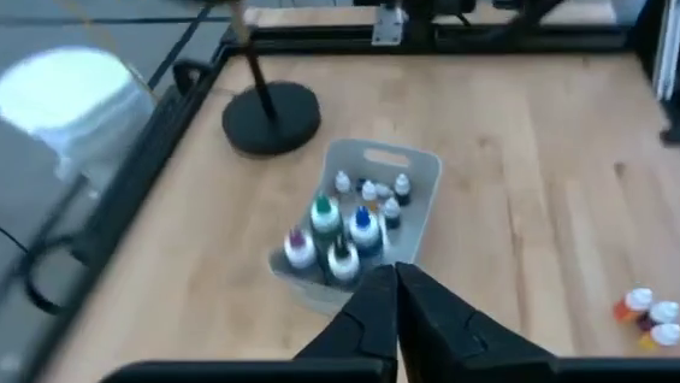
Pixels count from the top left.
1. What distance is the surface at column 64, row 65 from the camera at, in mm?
I'd estimate 1287 mm.
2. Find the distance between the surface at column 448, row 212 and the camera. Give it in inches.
Close to 19.0 in.
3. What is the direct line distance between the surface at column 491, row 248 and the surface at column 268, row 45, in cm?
55.9 cm or so.
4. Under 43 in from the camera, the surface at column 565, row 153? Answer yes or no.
Yes
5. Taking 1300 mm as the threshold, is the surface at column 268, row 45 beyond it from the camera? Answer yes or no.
No
